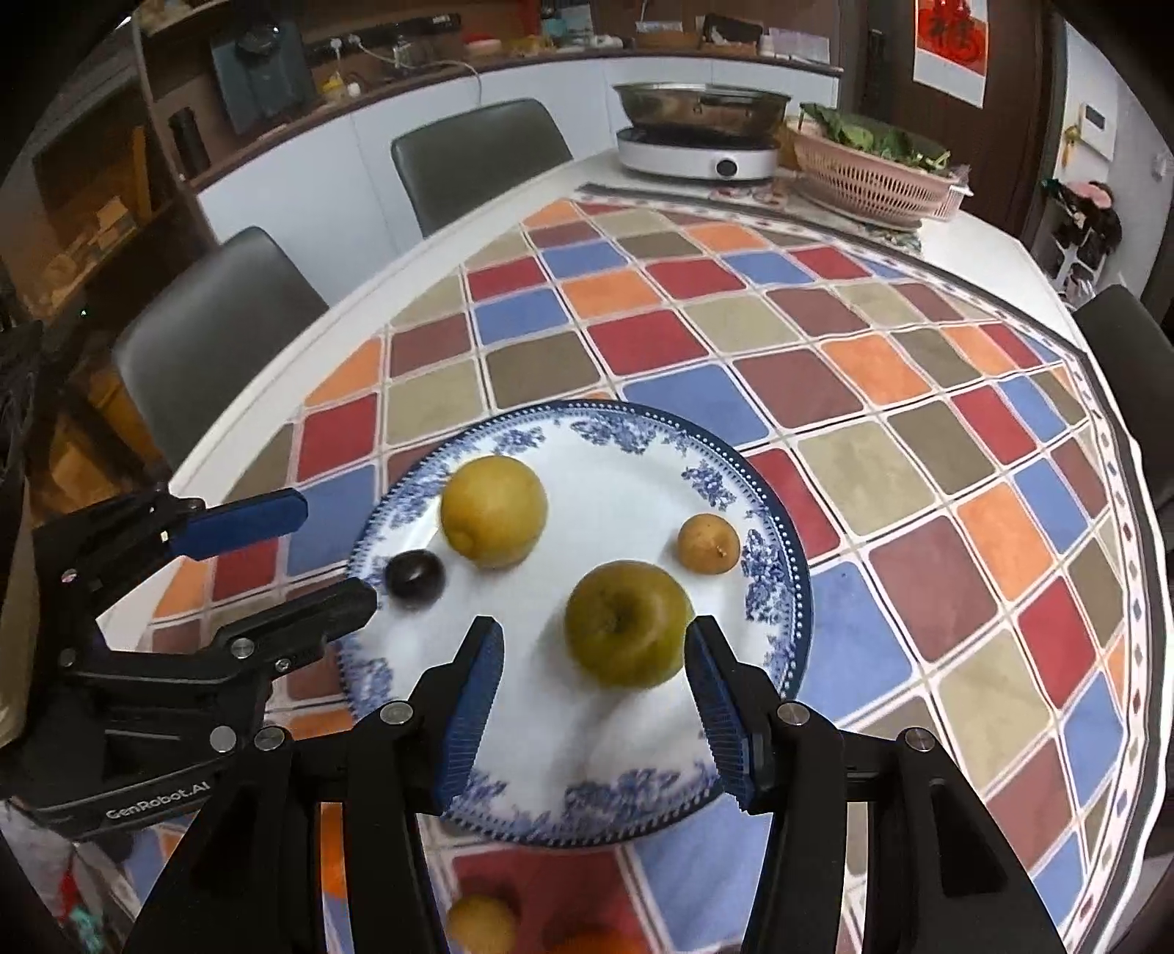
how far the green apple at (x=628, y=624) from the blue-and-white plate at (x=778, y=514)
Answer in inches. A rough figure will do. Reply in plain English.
Straight-line distance, the green apple at (x=628, y=624) to the blue-and-white plate at (x=778, y=514): 4 inches.
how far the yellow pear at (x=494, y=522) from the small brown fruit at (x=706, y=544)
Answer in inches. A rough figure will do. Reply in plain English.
Straight-line distance, the yellow pear at (x=494, y=522) to the small brown fruit at (x=706, y=544): 3 inches.
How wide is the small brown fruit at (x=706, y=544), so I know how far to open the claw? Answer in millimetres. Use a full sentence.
The width of the small brown fruit at (x=706, y=544) is 28 millimetres.
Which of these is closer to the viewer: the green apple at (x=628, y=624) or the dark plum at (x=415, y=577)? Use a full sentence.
Between the green apple at (x=628, y=624) and the dark plum at (x=415, y=577), the one closer to the camera is the green apple.
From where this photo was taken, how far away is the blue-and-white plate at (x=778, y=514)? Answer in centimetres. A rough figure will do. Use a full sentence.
The estimated depth of the blue-and-white plate at (x=778, y=514) from the camera is 20 centimetres.
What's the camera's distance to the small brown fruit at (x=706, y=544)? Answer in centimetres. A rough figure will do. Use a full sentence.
Relative to the camera, the small brown fruit at (x=706, y=544) sits at a depth of 18 centimetres.
